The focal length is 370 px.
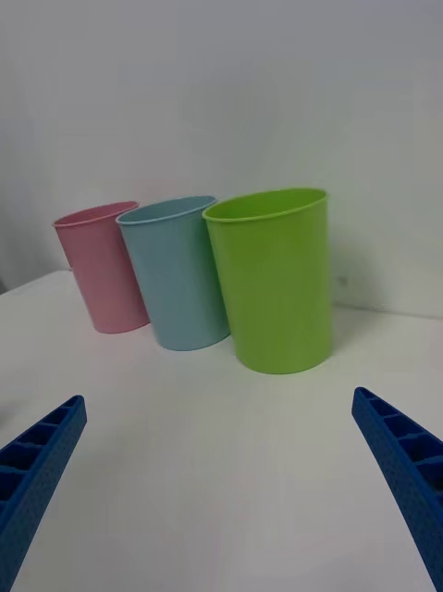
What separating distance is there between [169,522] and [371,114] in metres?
0.511

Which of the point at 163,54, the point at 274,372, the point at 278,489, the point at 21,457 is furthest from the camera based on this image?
the point at 163,54

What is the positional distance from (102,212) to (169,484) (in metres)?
0.565

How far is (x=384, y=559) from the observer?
28.1cm

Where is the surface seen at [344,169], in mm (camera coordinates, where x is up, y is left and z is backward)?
(174, -169, -501)

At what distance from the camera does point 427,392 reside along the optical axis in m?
0.409

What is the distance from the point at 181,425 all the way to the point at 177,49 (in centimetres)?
54.8

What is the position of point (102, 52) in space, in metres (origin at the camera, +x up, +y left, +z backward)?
(0.434, 0.212, -0.641)

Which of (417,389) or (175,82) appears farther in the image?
(175,82)

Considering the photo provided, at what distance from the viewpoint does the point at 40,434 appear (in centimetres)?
13.1

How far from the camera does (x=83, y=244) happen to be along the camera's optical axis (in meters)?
0.607

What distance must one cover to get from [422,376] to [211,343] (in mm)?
306

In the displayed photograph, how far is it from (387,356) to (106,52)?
0.680m

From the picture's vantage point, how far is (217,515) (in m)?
0.337

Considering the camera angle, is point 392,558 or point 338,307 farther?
point 338,307

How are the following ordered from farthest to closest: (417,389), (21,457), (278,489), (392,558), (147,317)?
(147,317) > (417,389) > (278,489) > (392,558) > (21,457)

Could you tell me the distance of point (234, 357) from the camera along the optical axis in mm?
556

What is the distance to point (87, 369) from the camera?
602 millimetres

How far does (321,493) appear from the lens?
0.333 m

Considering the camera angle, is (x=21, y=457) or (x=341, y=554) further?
(x=341, y=554)

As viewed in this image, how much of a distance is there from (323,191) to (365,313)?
232 millimetres

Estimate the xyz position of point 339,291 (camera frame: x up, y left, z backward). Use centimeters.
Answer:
(0.8, -19.7, -60.9)

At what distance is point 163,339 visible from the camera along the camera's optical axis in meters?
0.606
